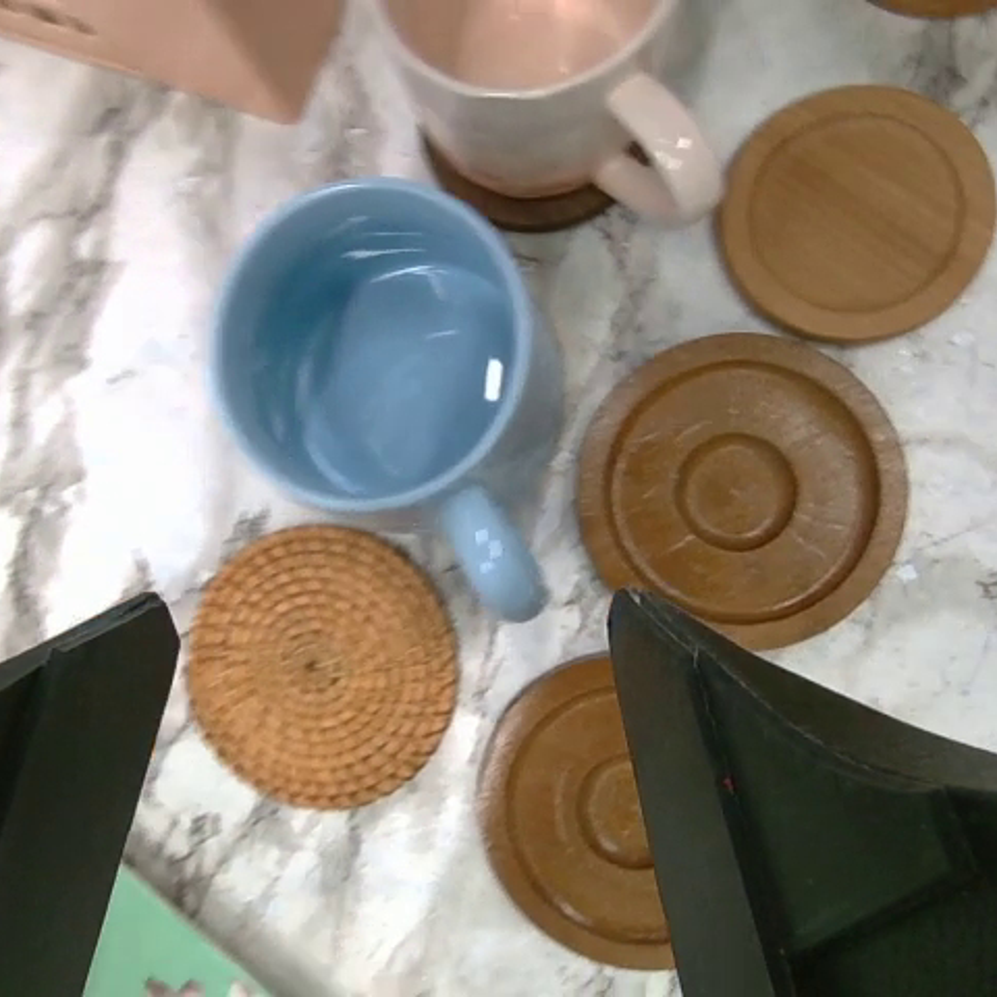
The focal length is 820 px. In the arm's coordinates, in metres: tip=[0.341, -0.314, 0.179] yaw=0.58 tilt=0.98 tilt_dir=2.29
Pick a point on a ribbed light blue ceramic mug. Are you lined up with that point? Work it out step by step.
Ribbed light blue ceramic mug: at (387, 358)
Where the gripper would land if lowered straight down: (489, 596)
Error right in the image ≈ -0.035 m
Error up in the image ≈ 0.087 m
Image right, in the arm's axes = (cos(yaw), sin(yaw)) = (cos(0.58), sin(0.58)) = (0.836, 0.548)
Image up, in the arm's axes = (-sin(yaw), cos(yaw)) = (-0.548, 0.836)
Move = error right × image right + error up × image up = -0.035 × (0.836, 0.548) + 0.087 × (-0.548, 0.836) = (-0.077, 0.054) m
Target = tip + move = (0.341, -0.314) + (-0.077, 0.054) = (0.264, -0.260) m
Length of the move = √((-0.077)² + 0.054²) = 0.094 m
Lined up (within 0.02 m)? 0.094 ≥ 0.02, so no
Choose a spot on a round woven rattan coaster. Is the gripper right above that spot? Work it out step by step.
Round woven rattan coaster: at (322, 674)
Where the gripper would land if lowered straight down: (489, 596)
Error right in the image ≈ -0.063 m
Error up in the image ≈ -0.028 m
Image right, in the arm's axes = (cos(yaw), sin(yaw)) = (cos(0.58), sin(0.58)) = (0.836, 0.548)
Image up, in the arm's axes = (-sin(yaw), cos(yaw)) = (-0.548, 0.836)
Move = error right × image right + error up × image up = -0.063 × (0.836, 0.548) + (-0.028) × (-0.548, 0.836) = (-0.037, -0.058) m
Target = tip + move = (0.341, -0.314) + (-0.037, -0.058) = (0.304, -0.372) m
Length of the move = √((-0.037)² + (-0.058)²) = 0.069 m
Lined up (within 0.02 m)? 0.069 ≥ 0.02, so no
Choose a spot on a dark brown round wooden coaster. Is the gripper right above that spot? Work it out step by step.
Dark brown round wooden coaster: at (557, 794)
Where the gripper would land if lowered straight down: (489, 596)
Error right in the image ≈ 0.024 m
Error up in the image ≈ -0.069 m
Image right, in the arm's axes = (cos(yaw), sin(yaw)) = (cos(0.58), sin(0.58)) = (0.836, 0.548)
Image up, in the arm's axes = (-sin(yaw), cos(yaw)) = (-0.548, 0.836)
Move = error right × image right + error up × image up = 0.024 × (0.836, 0.548) + (-0.069) × (-0.548, 0.836) = (0.058, -0.045) m
Target = tip + move = (0.341, -0.314) + (0.058, -0.045) = (0.399, -0.359) m
Length of the move = √(0.058² + (-0.045)²) = 0.073 m
Lined up (within 0.02 m)? 0.073 ≥ 0.02, so no
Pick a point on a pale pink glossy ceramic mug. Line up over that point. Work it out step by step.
Pale pink glossy ceramic mug: at (534, 92)
Where the gripper would land if lowered straight down: (489, 596)
Error right in the image ≈ 0.025 m
Error up in the image ≈ 0.133 m
Image right, in the arm's axes = (cos(yaw), sin(yaw)) = (cos(0.58), sin(0.58)) = (0.836, 0.548)
Image up, in the arm's axes = (-sin(yaw), cos(yaw)) = (-0.548, 0.836)
Move = error right × image right + error up × image up = 0.025 × (0.836, 0.548) + 0.133 × (-0.548, 0.836) = (-0.052, 0.125) m
Target = tip + move = (0.341, -0.314) + (-0.052, 0.125) = (0.289, -0.189) m
Length of the move = √((-0.052)² + 0.125²) = 0.135 m
Lined up already (within 0.02 m)? 0.135 ≥ 0.02, so no
